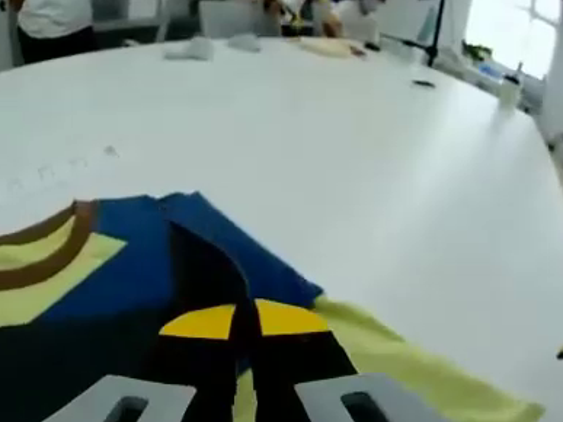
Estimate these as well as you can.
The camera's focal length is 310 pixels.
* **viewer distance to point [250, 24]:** 1105 millimetres
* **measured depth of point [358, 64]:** 981 millimetres
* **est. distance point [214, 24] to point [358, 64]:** 558 millimetres
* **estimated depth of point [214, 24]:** 983 millimetres
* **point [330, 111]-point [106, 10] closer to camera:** point [330, 111]
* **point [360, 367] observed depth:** 183 millimetres
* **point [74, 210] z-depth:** 229 millimetres
